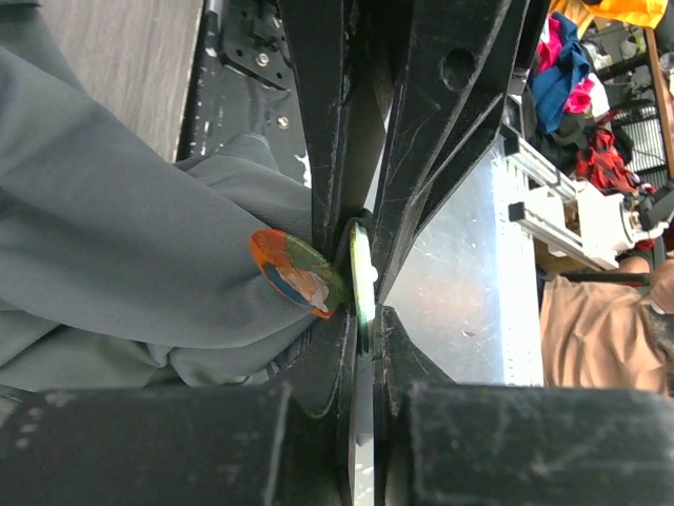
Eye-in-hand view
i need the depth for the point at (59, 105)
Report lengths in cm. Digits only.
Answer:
26
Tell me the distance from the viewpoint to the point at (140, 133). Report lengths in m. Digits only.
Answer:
0.33
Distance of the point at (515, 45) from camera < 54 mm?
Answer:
no
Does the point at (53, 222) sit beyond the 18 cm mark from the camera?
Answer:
yes
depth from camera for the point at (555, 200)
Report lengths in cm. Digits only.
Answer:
84
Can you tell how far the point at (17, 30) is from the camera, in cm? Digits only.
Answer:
28
